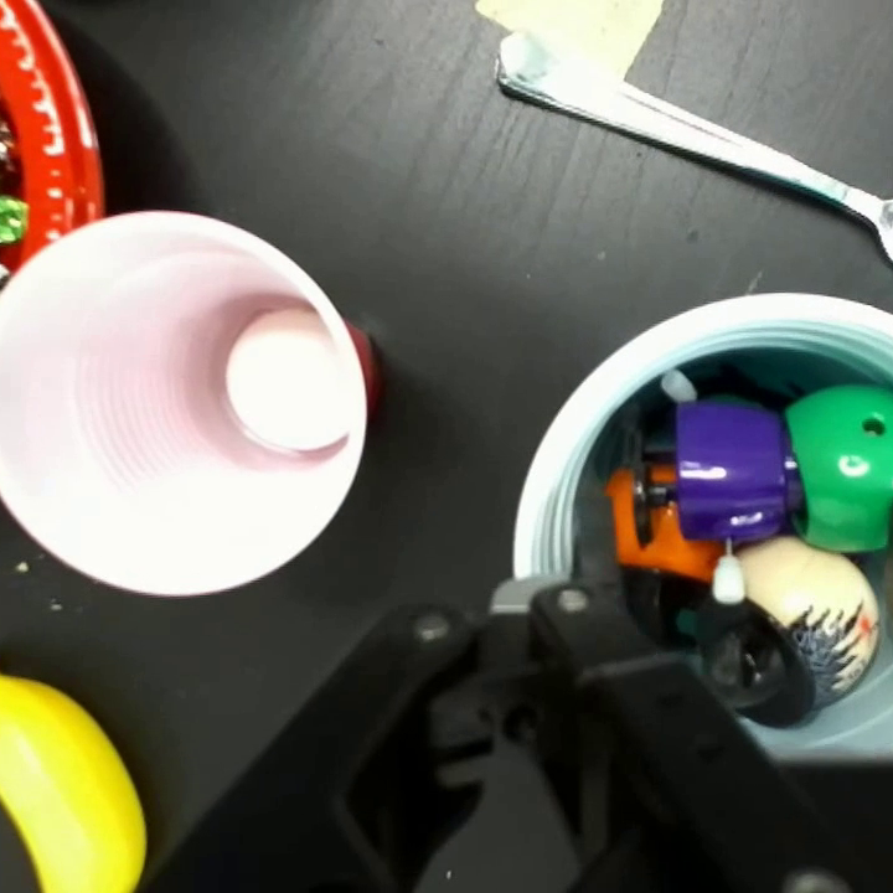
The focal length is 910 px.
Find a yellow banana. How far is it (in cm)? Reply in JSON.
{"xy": [61, 781], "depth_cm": 27.1}
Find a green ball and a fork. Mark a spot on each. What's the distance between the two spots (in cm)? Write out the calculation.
Green ball: at (861, 452), depth: about 17.1 cm
Fork: at (737, 149), depth: about 27.2 cm
Gap in the image plane: about 9.0 cm
Depth gap = 27.2 - 17.1 = 10.1 cm
Total distance = sqrt(gap in the image plane^2 + depth gap^2) = sqrt(9.0^2 + 10.1^2) = 13.5 cm
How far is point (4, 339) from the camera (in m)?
0.183
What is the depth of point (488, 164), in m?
0.277
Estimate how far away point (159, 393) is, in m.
0.237
